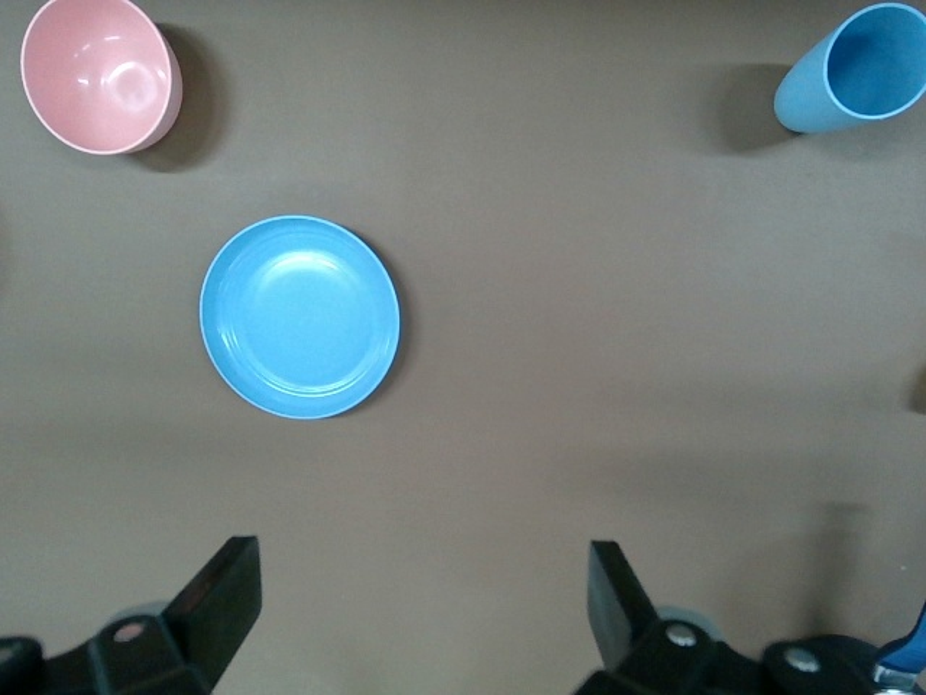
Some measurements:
Under 60 centimeters from my fingertips to the blue plate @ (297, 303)? Yes
